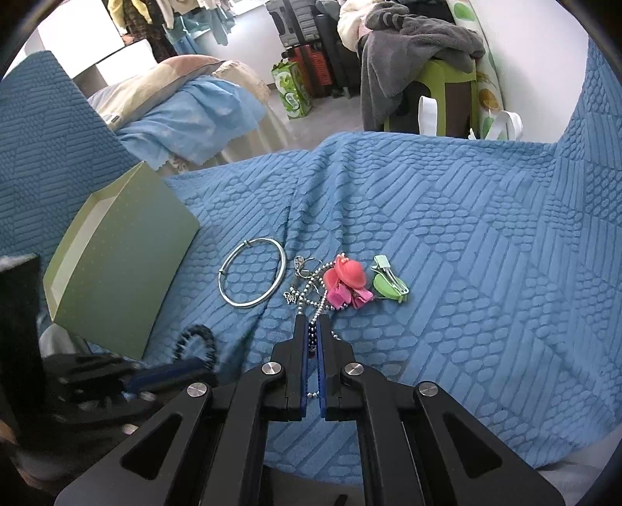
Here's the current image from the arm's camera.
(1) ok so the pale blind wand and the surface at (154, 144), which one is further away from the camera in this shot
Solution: No pale blind wand in view, so I can't say.
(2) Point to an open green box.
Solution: (120, 253)
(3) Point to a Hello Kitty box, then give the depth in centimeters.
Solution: I don't see the Hello Kitty box anywhere in the frame.
